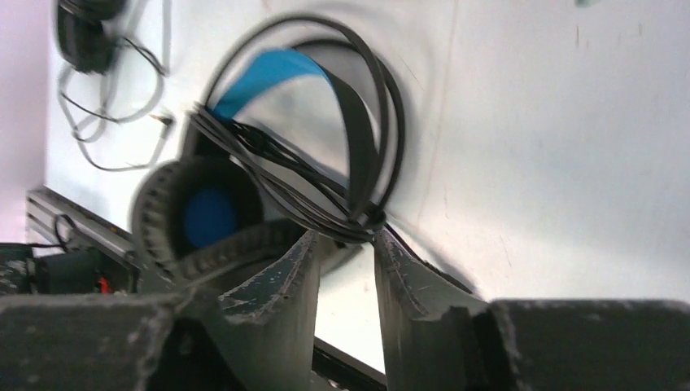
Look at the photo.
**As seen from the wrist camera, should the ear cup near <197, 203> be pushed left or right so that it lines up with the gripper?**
Right.

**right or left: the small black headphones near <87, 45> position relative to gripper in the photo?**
Left.

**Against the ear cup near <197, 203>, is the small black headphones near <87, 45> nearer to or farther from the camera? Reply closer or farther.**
Farther.

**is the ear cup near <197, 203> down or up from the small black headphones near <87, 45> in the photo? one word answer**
Down.

